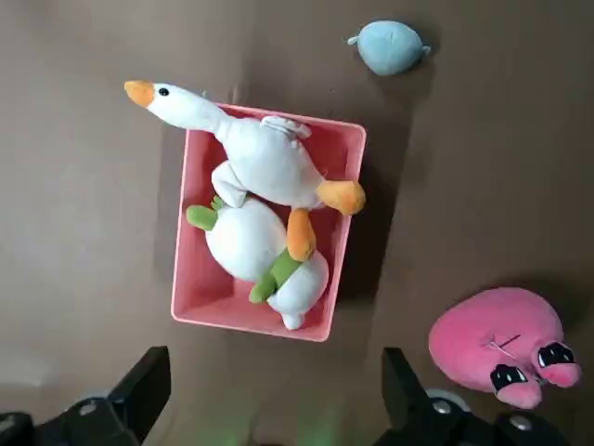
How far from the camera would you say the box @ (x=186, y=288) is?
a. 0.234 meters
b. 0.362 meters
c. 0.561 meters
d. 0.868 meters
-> c
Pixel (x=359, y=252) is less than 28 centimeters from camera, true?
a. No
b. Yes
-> a
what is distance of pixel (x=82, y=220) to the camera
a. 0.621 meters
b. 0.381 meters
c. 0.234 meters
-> a
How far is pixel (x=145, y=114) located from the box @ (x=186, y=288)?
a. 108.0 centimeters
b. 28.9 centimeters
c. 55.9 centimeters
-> b
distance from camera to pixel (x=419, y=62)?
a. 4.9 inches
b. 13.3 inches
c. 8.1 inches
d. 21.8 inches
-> d
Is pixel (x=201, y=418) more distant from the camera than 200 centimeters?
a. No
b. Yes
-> a
